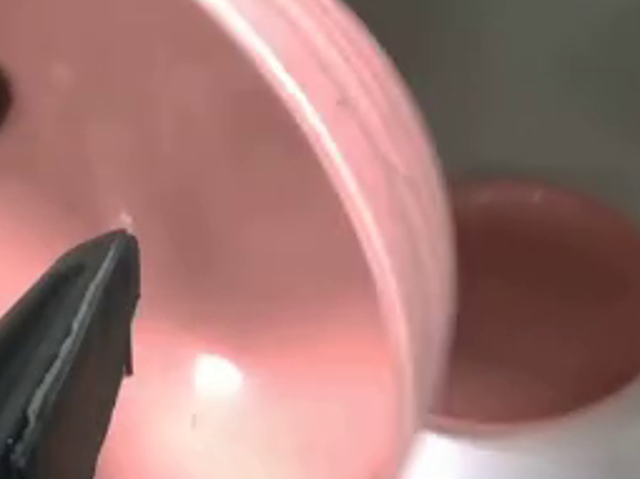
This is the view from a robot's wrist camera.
measured depth of pixel column 427, row 76: 0.61m
pixel column 495, row 440-pixel column 560, row 129 closer to camera: pixel column 495, row 440
pixel column 450, row 26 camera depth: 0.65m
pixel column 450, row 26 to pixel column 427, row 76 dist: 0.07m
measured depth of pixel column 633, row 467: 0.35m
Euclidean pixel column 385, row 21–pixel column 495, row 146: 0.18m
pixel column 495, row 146 camera range: 0.54m
